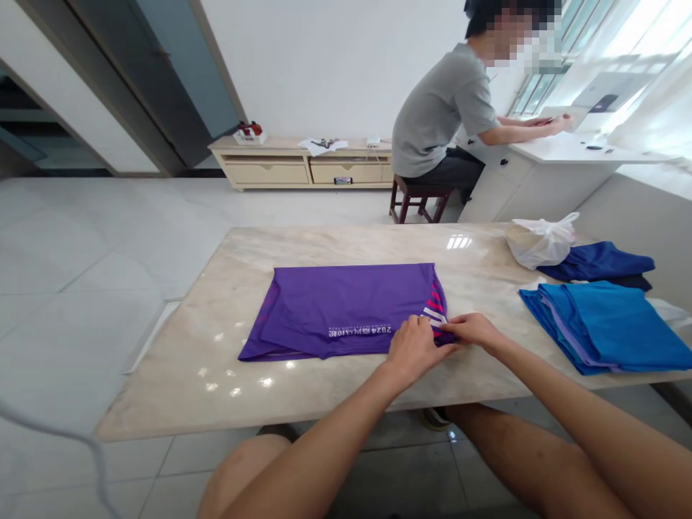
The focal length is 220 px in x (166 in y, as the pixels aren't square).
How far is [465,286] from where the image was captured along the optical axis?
596mm

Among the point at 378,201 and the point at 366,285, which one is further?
the point at 378,201

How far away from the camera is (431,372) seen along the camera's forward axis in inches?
16.73

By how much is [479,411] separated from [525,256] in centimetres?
52.9

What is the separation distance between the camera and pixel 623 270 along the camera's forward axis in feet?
1.693

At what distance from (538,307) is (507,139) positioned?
33.69 inches

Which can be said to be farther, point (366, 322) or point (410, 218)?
point (410, 218)

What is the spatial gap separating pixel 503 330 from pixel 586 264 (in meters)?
0.377

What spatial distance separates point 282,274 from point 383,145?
1699 mm

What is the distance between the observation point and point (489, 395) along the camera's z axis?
393 millimetres

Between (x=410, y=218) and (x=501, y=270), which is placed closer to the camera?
(x=501, y=270)

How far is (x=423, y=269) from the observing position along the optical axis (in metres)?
0.631

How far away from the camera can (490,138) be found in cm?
81.6

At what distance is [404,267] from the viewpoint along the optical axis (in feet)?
2.120

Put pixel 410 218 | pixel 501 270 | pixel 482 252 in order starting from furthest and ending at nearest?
pixel 410 218, pixel 482 252, pixel 501 270

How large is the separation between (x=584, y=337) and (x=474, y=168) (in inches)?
42.89

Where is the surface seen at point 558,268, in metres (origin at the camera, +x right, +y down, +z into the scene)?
(0.637, 0.036, 0.594)

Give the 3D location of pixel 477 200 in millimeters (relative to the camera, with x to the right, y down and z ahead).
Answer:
(722, -430, 1151)

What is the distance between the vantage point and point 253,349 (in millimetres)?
490

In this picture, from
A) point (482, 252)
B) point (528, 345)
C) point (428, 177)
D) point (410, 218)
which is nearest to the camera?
point (528, 345)

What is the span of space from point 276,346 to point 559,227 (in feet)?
2.740

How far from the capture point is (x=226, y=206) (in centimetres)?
200.9

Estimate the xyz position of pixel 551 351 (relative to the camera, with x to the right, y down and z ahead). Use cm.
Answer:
(45.2, 26.9, 43.6)
